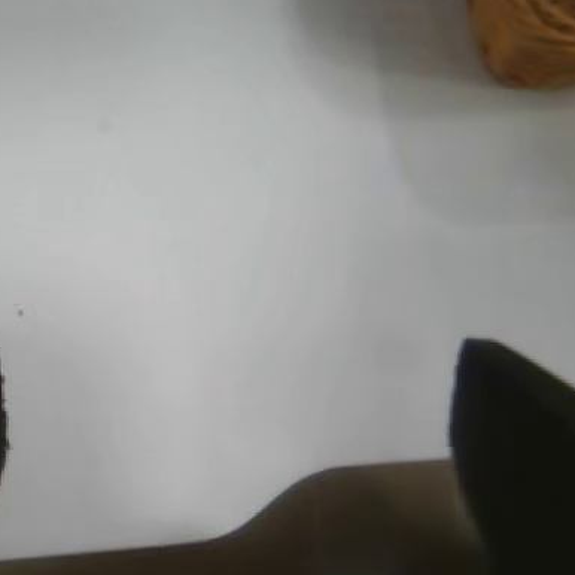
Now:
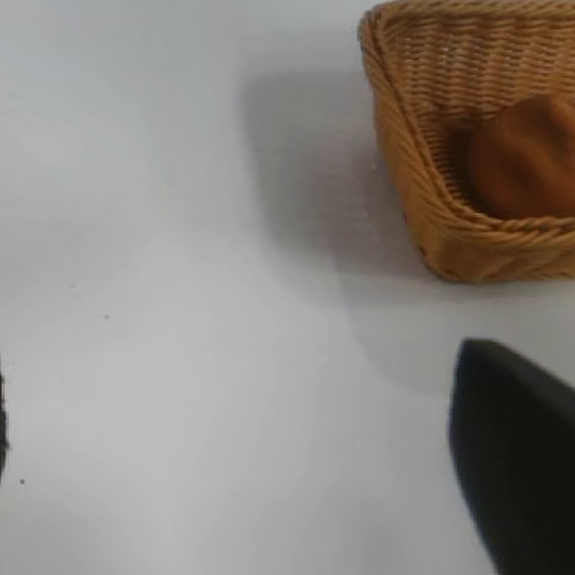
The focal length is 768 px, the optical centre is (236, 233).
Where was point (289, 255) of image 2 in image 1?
[326, 49]
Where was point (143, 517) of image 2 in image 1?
[157, 349]
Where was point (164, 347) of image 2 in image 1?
[178, 161]
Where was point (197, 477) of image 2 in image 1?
[214, 308]
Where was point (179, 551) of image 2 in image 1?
[195, 385]
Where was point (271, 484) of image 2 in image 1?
[294, 317]
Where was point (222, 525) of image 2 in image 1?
[240, 359]
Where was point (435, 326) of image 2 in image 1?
[489, 141]
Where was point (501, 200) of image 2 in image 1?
out of view
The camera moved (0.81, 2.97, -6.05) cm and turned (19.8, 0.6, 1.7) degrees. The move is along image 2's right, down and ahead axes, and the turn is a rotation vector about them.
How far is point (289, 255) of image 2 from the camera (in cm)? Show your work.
Same point in image 1: (326, 49)
Lens distortion: small
Without the rotation = (326, 49) rotated by (-19.8, -0.6, -1.7) degrees = (314, 316)
Shift in y = 316 - 255 = 61 px
Pixels from centre = 316 - 233 = 83 px
Depth = (focal length × move down - pixels from centre × move ahead) / shift = (768 × 2.97 - 83 × (-6.05)) / 61 = (2280.96 - (-502.15)) / 61 = 2783.11 / 61 = 45.6 cm
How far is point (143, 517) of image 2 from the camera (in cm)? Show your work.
Same point in image 1: (157, 349)
Lens distortion: small
Without the rotation = (157, 349) rotated by (-19.8, -0.6, -1.7) degrees = (147, 651)
Shift in y = 651 - 517 = 134 px
Pixels from centre = 651 - 233 = 418 px
Depth = (focal length × move down - pixels from centre × move ahead) / shift = (768 × 2.97 - 418 × (-6.05)) / 134 = (2280.96 - (-2528.9)) / 134 = 4809.86 / 134 = 35.9 cm
